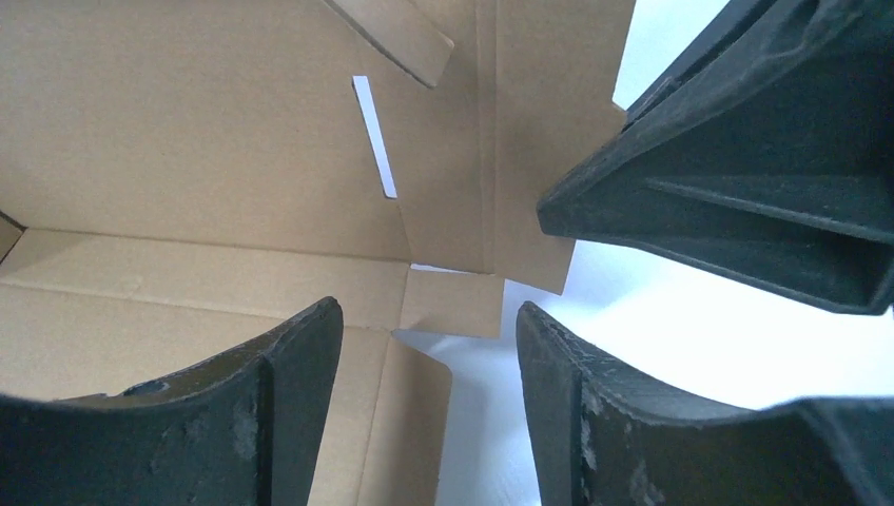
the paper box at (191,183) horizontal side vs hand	left
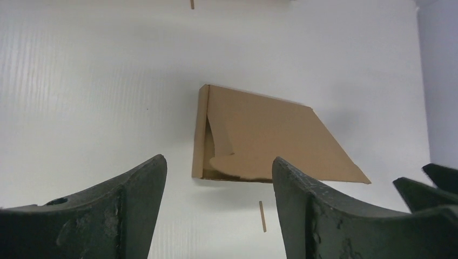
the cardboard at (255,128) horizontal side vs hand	right
